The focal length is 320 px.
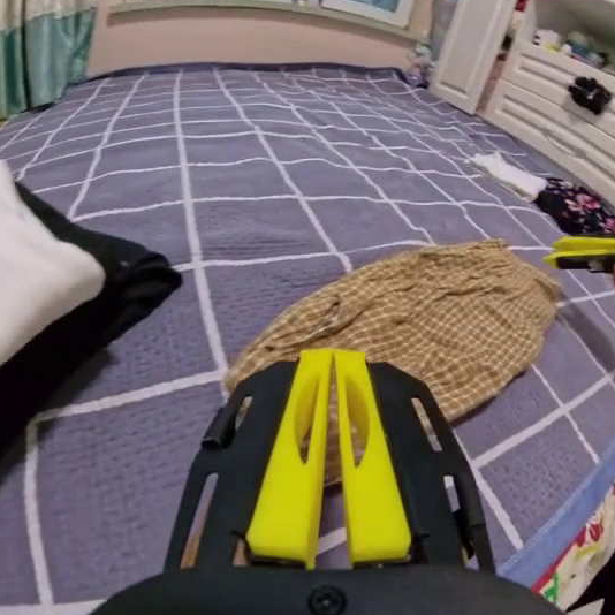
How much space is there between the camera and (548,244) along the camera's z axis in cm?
62.3

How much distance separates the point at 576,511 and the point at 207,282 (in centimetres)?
45.6

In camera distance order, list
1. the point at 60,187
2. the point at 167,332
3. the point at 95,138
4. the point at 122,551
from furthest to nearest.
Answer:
the point at 95,138
the point at 60,187
the point at 167,332
the point at 122,551

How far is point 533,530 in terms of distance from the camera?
19.5 cm

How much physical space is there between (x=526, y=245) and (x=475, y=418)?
1.619 feet

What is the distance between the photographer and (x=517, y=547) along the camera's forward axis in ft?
0.604

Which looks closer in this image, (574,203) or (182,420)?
(182,420)

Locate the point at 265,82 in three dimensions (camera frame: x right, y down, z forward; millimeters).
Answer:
(-193, -971, 1224)

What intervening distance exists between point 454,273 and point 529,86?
1.407 metres

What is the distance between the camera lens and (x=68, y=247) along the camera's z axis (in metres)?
0.193

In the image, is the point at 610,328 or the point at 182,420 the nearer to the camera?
the point at 182,420

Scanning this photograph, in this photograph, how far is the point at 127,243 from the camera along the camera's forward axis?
0.326m

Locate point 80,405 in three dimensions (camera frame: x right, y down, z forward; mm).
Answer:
(-191, 75, 224)

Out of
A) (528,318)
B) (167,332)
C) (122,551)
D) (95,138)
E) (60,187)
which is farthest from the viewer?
(95,138)

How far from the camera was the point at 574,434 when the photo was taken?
0.276m

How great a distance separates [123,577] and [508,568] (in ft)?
0.947

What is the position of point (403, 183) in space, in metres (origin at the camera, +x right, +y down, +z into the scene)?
(0.200, -0.269, 0.654)

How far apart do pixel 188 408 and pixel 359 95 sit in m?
1.548

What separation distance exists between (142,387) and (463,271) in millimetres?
411

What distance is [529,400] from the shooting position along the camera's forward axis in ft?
0.996

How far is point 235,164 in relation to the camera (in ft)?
1.860

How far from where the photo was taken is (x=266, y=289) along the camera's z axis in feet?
1.155

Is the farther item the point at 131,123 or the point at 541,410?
the point at 131,123
